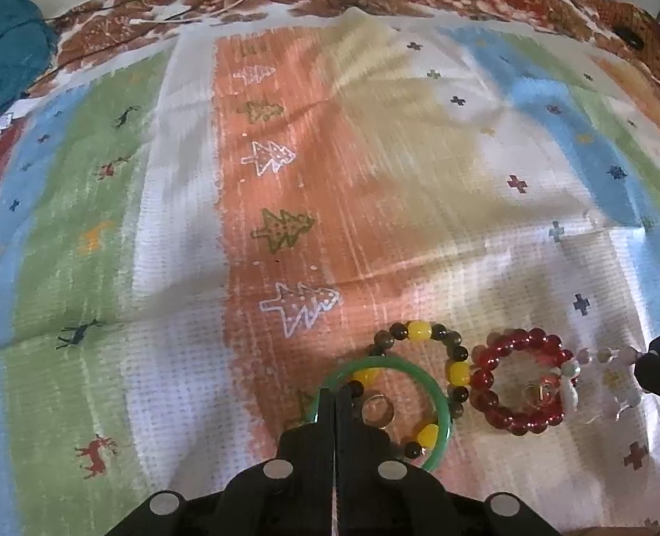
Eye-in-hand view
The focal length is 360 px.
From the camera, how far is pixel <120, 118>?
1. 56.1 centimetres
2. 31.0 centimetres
2. 31.0 centimetres

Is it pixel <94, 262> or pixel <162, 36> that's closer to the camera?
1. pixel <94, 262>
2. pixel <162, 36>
1. pixel <94, 262>

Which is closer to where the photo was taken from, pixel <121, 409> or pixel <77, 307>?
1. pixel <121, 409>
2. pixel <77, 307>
1. pixel <121, 409>

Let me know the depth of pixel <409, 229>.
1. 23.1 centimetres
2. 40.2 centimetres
1. 23.1 centimetres

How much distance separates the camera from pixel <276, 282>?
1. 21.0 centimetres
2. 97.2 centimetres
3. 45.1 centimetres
1. 21.0 centimetres

